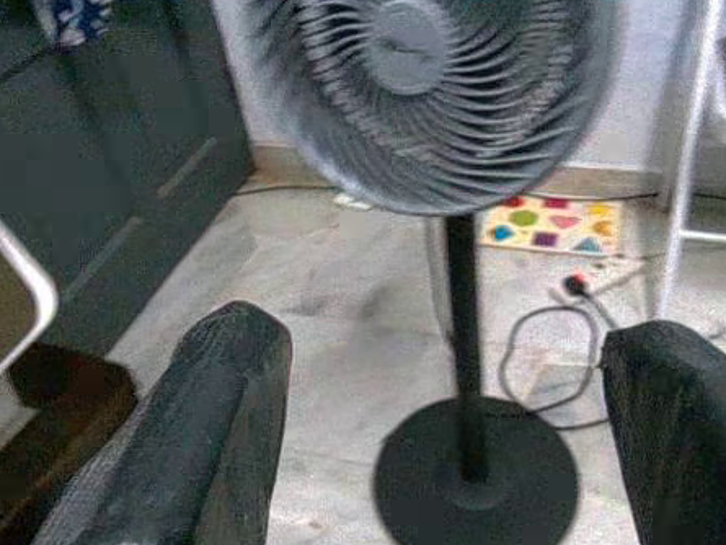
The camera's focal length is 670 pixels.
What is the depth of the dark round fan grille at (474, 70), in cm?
46.4
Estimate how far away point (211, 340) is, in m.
0.081
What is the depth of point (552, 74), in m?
0.420
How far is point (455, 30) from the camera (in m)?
0.423
